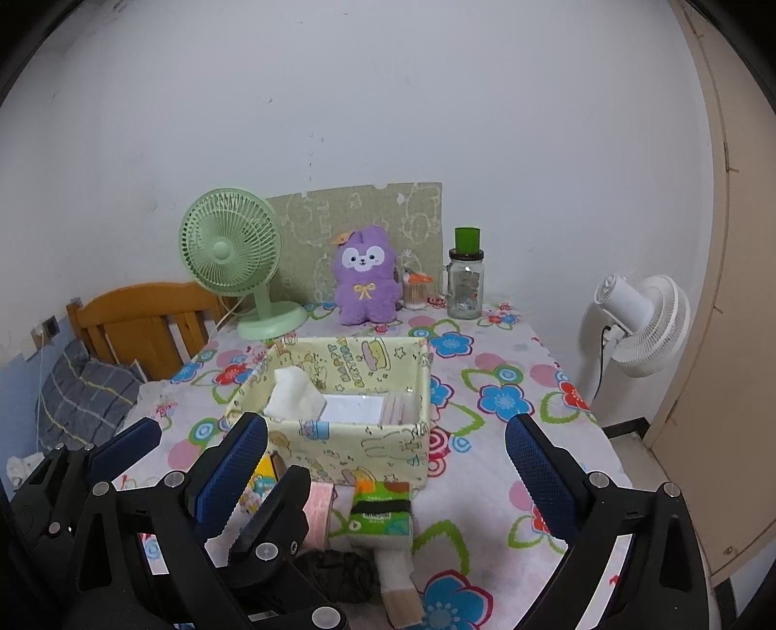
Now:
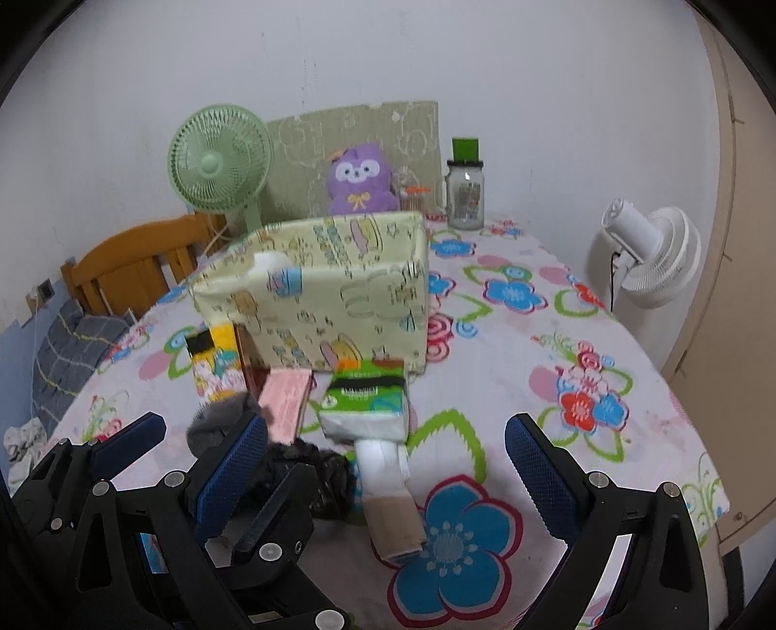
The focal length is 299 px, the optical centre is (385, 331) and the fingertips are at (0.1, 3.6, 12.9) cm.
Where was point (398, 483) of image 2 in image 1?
[406, 579]
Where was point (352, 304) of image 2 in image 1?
[370, 450]
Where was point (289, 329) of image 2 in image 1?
[316, 458]
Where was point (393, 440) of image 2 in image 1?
[402, 549]
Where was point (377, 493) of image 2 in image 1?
[391, 587]
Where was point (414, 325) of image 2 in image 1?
[419, 462]
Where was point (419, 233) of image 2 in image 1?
[423, 365]
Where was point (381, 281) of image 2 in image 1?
[394, 438]
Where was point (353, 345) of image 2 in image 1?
[369, 472]
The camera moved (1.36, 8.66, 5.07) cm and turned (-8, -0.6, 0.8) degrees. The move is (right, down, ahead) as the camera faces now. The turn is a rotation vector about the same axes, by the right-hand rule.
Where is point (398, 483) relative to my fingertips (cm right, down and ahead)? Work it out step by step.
In image 1: (406, 579)
Lens distortion: too large to triangulate
Estimated depth: about 15.3 cm
Right of the camera: about 0.8 cm
Down from the camera: about 8.6 cm
From the fingertips = (right, down, depth) - fingertips = (0.8, 8.6, 15.3) - (0.1, 3.6, 12.9) = (0.7, 5.0, 2.4) cm
Between the fingers? no
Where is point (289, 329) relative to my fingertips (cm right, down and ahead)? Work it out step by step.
In image 1: (316, 458)
Lens distortion: too large to triangulate
Estimated depth: about 22.7 cm
Right of the camera: about -7.5 cm
Down from the camera: about -0.2 cm
From the fingertips = (right, down, depth) - fingertips = (-7.5, -0.2, 22.7) - (0.1, 3.6, 12.9) = (-7.6, -3.8, 9.8) cm
Between the fingers? no
